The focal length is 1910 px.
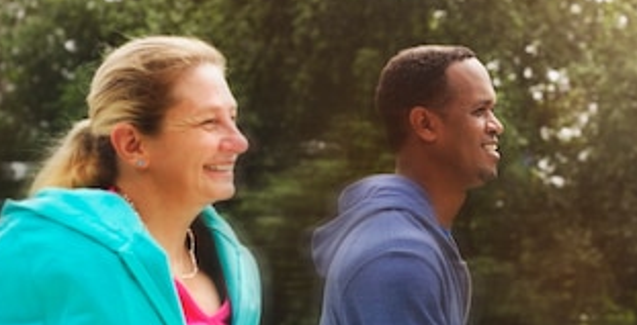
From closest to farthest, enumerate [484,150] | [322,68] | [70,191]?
[70,191], [484,150], [322,68]

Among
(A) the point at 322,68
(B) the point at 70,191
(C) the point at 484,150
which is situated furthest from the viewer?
(A) the point at 322,68

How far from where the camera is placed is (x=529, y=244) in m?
23.0

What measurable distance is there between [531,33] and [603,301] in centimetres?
343

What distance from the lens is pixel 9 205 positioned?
7.26 feet

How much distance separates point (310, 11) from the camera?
21.8 meters

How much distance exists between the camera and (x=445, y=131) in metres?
3.12

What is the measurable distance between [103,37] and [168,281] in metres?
22.3

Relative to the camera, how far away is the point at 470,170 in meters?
3.13

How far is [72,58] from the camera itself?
2496cm

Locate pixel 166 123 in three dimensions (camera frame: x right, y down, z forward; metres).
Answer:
(-0.19, -0.05, 2.38)

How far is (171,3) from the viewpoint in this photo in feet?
82.1

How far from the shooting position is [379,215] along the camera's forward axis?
3.03m

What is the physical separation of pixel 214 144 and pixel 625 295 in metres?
21.7

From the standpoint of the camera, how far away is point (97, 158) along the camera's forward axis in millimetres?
2422

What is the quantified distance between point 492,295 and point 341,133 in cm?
272

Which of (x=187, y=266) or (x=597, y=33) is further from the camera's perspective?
(x=597, y=33)

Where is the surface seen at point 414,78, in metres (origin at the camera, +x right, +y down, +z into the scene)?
(0.16, -0.14, 3.16)

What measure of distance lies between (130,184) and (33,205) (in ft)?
0.69

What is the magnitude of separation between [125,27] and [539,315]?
21.0ft

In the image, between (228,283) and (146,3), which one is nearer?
(228,283)

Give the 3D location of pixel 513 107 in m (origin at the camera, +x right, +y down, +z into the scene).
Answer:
(2.30, -0.65, 22.50)

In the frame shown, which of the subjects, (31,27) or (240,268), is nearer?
(240,268)
